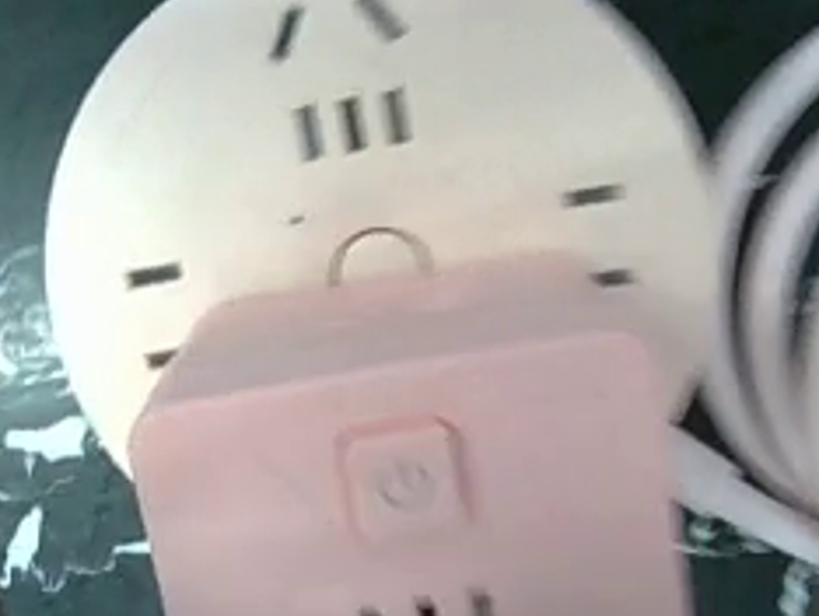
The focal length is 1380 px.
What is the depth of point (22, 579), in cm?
24.7
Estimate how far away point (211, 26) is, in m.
0.195
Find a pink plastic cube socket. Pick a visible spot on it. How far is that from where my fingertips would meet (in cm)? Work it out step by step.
Where the fingertips would meet: pixel (400, 607), depth ≈ 14.9 cm
Pink plastic cube socket: pixel (397, 474), depth ≈ 14.9 cm
Forward = object depth − fingertip depth = 14.9 − 14.9 = 0.0 cm
Right of the fingertips ≈ 0.0 cm
Down from the fingertips ≈ -1.4 cm
Straight-line distance = √(forward² + right² + down²) = √(0.0² + 0.0² + (-1.4)²) = 1.4 cm
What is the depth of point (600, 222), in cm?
20.3
